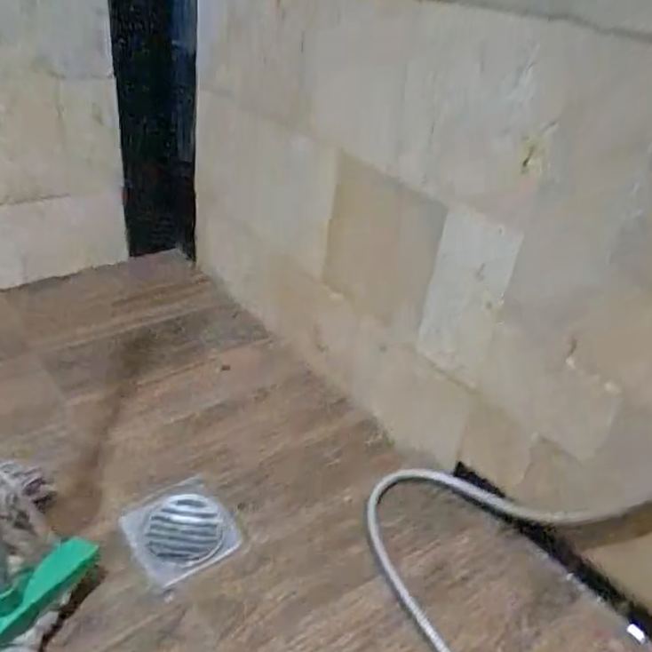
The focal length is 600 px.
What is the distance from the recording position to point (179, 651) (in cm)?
55.6

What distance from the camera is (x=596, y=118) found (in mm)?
545

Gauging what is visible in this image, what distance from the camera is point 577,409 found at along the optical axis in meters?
0.627

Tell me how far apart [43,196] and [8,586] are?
0.847 meters

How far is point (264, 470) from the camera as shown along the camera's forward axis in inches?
31.13

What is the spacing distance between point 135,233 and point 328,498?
0.762 meters

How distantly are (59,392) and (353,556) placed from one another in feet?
1.625

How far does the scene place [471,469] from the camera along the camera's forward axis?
755 millimetres

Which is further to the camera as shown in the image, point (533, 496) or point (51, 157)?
point (51, 157)

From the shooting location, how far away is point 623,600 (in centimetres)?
64.1

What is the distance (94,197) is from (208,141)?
9.88 inches

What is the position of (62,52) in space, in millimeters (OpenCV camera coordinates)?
(-423, -439, 955)

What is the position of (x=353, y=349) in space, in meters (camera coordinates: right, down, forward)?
(0.042, 0.035, 0.896)

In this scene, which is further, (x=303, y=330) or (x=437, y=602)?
(x=303, y=330)

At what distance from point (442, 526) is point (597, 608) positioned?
180 mm

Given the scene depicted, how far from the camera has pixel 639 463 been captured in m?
0.574

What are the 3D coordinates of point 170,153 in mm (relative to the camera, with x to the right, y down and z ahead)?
(-314, -348, 1198)

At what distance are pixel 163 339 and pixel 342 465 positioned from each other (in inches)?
16.00

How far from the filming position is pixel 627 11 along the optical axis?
1.569 ft

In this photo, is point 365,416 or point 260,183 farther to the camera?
point 260,183

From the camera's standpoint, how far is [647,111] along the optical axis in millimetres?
501

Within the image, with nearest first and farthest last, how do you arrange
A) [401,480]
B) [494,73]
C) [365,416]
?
[494,73] → [401,480] → [365,416]

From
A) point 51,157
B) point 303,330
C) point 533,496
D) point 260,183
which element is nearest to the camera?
point 533,496
